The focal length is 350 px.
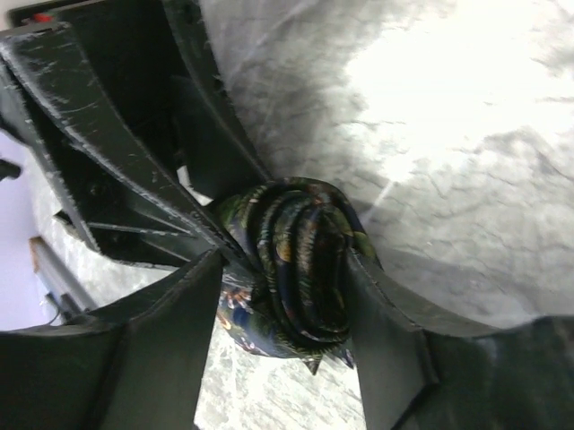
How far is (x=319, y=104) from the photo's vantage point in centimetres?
15.9

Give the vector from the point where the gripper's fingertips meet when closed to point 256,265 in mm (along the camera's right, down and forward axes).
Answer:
(-9, 2, -10)

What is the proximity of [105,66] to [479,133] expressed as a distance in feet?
0.465

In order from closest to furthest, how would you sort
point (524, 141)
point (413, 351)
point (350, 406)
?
point (413, 351) < point (524, 141) < point (350, 406)

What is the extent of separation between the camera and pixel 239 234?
14.0 cm

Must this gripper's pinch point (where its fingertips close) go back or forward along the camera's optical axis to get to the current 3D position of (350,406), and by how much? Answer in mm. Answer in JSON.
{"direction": "forward", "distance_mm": 36}

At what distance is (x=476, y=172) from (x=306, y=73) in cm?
8.6

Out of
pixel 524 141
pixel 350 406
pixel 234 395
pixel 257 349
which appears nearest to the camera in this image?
pixel 524 141

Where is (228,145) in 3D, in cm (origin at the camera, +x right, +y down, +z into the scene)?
(-3.0, -3.1, 16.4)

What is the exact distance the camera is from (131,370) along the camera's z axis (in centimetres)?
6.9

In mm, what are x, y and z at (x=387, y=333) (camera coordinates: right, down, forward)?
(21, 27, 80)

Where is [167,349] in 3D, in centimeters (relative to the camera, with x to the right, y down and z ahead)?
(-3.2, 3.4, 8.8)

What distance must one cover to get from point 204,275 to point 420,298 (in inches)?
2.74

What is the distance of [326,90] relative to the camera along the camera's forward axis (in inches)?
6.11

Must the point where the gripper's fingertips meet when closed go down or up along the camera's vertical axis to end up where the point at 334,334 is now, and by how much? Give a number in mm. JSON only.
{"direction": "down", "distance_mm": 30}

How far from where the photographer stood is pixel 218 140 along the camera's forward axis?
16.5 centimetres

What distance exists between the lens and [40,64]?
0.108m

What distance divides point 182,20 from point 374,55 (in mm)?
81

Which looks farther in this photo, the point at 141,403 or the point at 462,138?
the point at 462,138

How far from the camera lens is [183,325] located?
9.9cm

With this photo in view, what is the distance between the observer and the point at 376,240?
0.505 ft

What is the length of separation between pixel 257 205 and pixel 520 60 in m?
0.099

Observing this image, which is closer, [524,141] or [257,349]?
[524,141]

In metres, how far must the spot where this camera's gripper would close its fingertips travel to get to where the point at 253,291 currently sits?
0.018

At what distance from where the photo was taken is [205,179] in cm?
18.8

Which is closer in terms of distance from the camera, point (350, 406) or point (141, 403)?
point (141, 403)

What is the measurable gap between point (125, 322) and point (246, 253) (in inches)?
2.81
